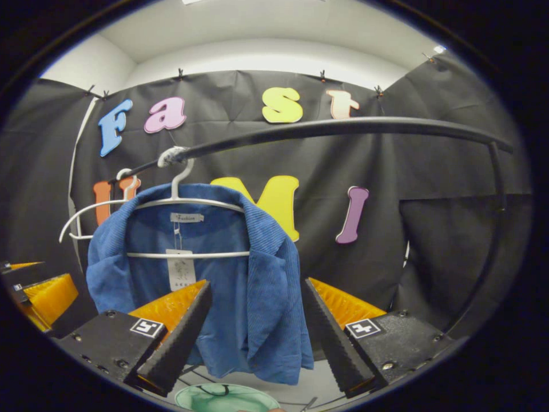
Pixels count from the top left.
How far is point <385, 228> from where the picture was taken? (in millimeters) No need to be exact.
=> 819 mm
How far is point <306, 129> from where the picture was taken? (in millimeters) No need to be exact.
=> 150 mm
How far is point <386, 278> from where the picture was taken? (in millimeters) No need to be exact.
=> 798 mm
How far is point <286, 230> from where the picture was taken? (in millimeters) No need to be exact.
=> 728 mm
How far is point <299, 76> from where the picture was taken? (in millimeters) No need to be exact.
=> 827 mm
